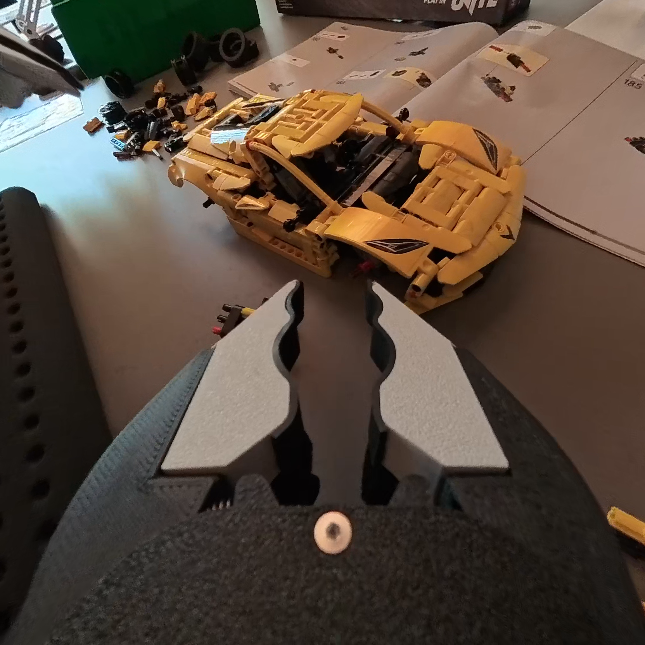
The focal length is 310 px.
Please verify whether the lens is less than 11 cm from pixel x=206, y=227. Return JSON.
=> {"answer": false}
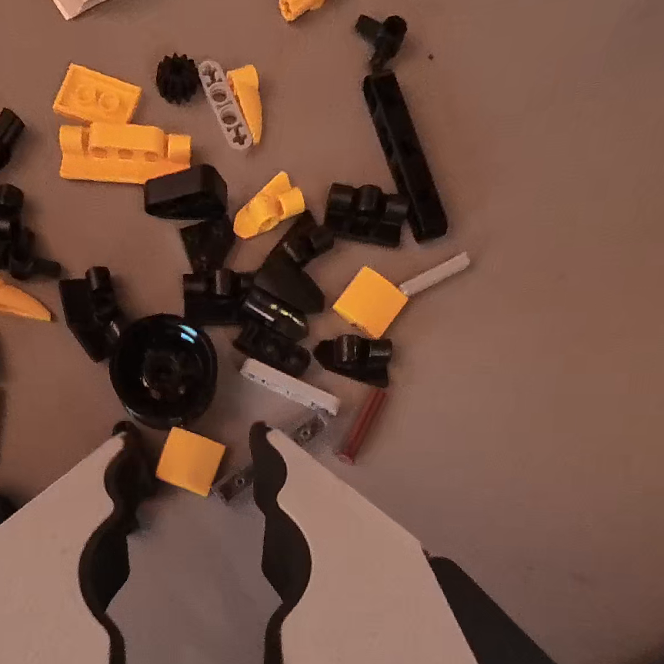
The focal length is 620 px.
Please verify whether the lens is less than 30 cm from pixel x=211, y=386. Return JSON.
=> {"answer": true}
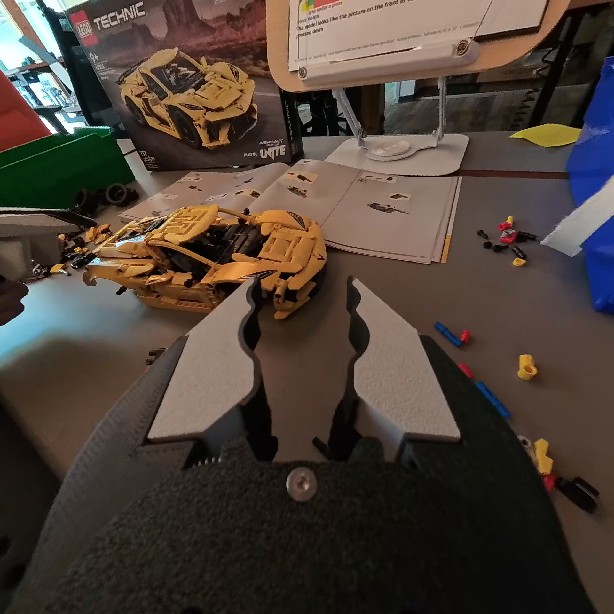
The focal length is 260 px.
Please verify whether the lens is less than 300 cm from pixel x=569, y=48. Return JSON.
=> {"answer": true}
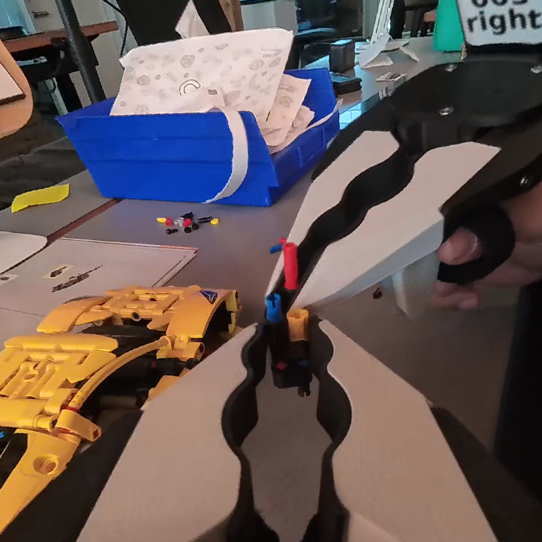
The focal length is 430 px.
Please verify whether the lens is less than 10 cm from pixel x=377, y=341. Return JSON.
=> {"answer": false}
